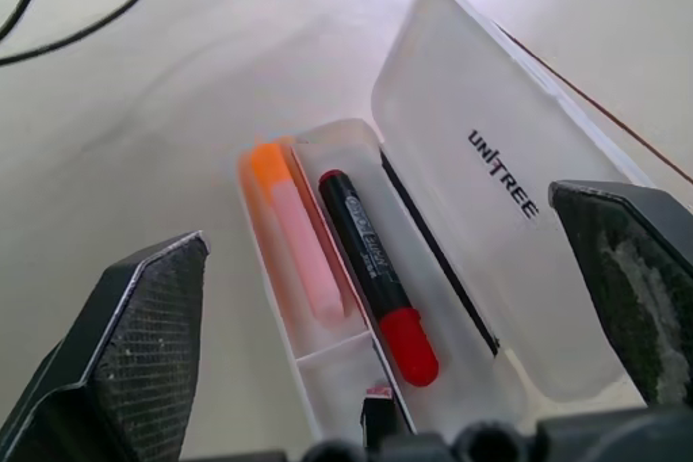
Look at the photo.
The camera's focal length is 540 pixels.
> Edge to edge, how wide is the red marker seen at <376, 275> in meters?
Measured across, the red marker seen at <376, 275> comes to 0.017 m.
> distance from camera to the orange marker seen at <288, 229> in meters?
Looking through the camera, the orange marker seen at <288, 229> is about 0.264 m away.
